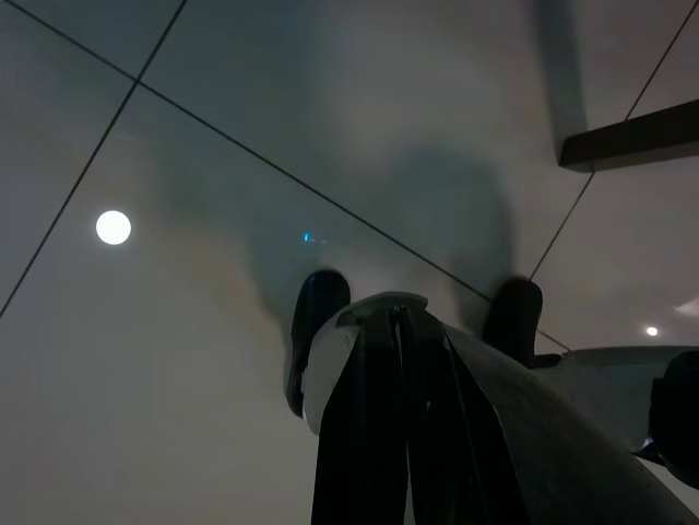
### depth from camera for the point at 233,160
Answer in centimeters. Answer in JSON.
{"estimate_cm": 56.6}

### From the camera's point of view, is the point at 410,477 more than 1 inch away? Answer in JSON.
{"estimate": true}

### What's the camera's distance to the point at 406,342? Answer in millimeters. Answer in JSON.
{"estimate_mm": 89}

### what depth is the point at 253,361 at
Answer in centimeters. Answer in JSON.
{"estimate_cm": 58.9}

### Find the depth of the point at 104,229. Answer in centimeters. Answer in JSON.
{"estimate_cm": 54.6}

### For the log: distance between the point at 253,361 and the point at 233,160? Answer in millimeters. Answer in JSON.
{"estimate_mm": 262}

